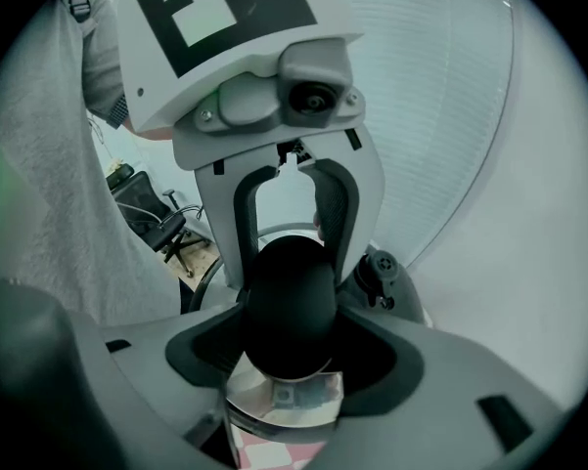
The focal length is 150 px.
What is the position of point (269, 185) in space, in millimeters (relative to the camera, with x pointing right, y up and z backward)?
(-98, 202, -576)

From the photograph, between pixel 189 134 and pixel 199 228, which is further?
pixel 199 228

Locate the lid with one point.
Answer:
[276, 400]

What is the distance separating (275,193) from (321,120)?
1.782 ft

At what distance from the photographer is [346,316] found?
7.1 cm

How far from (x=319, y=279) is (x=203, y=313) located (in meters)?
0.068

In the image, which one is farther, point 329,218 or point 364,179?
point 329,218

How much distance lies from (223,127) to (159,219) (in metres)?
1.799

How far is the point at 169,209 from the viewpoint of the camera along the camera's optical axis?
53.94 inches

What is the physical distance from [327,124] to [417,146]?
383 millimetres

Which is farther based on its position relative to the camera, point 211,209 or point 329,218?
point 329,218

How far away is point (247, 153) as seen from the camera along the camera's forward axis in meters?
0.084

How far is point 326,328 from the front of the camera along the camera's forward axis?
72 mm

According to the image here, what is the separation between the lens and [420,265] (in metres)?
0.507

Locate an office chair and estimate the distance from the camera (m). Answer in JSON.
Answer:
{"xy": [162, 231], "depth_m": 1.109}

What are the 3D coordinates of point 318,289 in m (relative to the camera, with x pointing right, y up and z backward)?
(0.015, -0.033, -0.087)

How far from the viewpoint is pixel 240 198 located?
0.096 metres

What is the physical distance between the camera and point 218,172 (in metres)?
0.088

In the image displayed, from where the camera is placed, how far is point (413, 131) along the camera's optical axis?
25.8 cm
